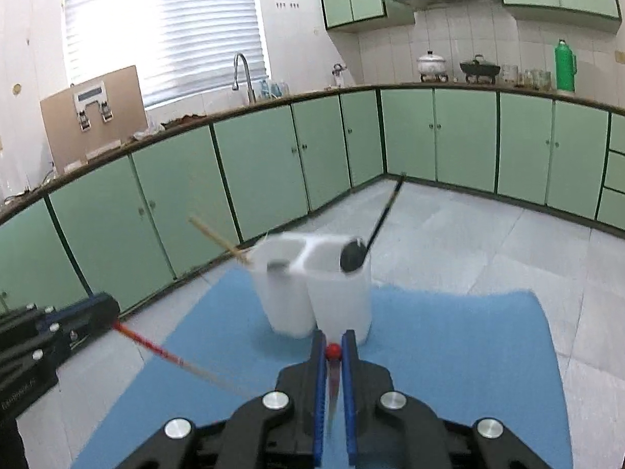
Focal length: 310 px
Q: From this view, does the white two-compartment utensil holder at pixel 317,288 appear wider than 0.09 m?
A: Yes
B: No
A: A
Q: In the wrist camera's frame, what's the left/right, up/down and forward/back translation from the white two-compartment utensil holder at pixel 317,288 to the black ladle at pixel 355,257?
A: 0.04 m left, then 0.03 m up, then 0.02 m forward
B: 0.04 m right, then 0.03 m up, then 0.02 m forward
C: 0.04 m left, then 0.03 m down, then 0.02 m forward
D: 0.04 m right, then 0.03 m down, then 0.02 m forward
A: B
